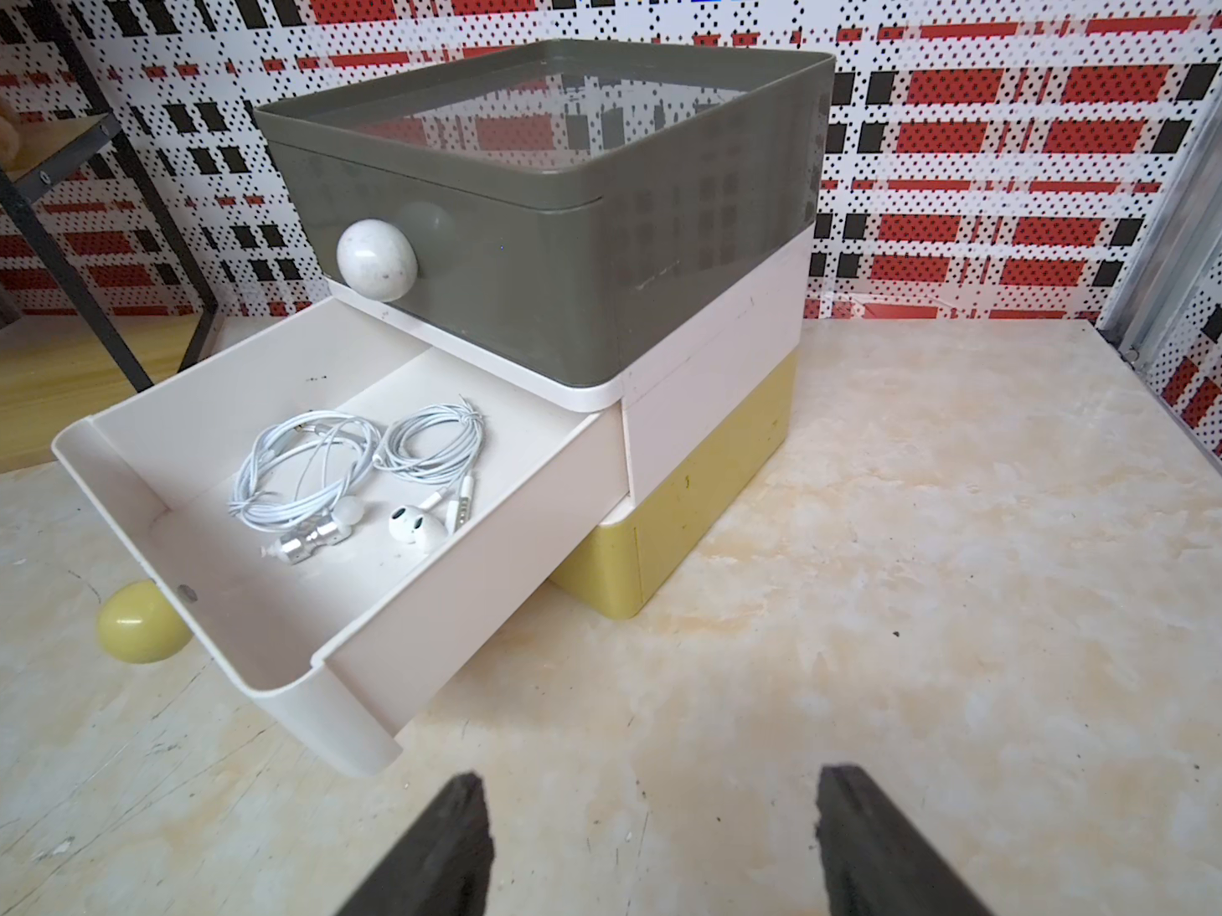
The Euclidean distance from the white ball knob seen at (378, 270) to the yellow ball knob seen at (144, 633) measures 15 centimeters.
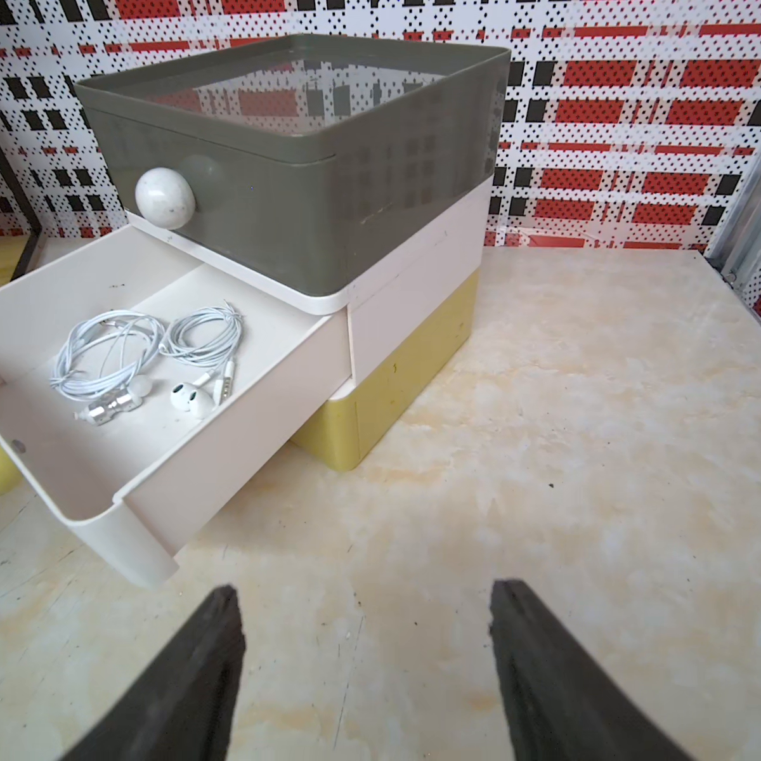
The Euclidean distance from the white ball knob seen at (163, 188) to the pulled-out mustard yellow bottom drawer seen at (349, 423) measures 16 centimeters.
